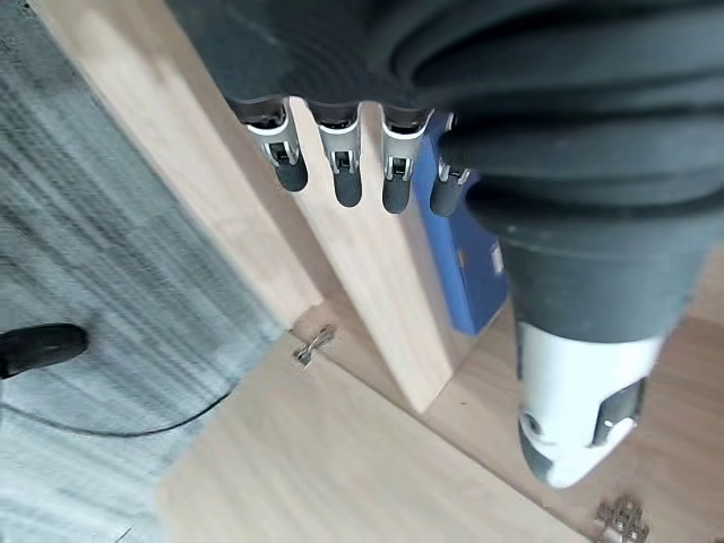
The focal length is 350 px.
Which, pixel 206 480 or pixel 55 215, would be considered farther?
pixel 206 480

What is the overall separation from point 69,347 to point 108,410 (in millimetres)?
150

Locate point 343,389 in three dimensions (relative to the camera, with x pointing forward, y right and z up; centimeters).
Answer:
(62.9, -4.3, -17.9)

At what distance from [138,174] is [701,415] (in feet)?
2.795

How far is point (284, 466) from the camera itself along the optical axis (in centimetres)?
59.0

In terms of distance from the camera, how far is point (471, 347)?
0.584 meters

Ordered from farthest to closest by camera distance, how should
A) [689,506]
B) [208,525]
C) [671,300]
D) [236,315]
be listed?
[236,315], [208,525], [689,506], [671,300]

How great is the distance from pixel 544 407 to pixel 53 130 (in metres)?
0.691

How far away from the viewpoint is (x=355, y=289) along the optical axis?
0.389 metres

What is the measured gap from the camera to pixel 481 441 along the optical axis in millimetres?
489

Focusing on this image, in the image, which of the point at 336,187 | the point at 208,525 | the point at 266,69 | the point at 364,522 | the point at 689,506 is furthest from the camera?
the point at 208,525

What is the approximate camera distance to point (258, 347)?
826mm

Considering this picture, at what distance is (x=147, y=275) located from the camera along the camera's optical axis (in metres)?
0.636

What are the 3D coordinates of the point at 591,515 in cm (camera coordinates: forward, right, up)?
(39.1, 24.7, -25.1)

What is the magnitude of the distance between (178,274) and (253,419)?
309 mm

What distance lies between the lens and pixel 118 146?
0.559 m

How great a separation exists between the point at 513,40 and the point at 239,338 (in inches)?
32.06

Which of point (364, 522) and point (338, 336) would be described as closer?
point (364, 522)

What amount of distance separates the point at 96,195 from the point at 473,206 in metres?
0.673

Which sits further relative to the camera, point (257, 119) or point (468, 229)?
point (468, 229)

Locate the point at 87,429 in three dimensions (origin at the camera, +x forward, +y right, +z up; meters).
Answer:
(0.642, -0.502, -0.254)

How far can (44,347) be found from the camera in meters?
0.553

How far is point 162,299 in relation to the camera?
66.3cm
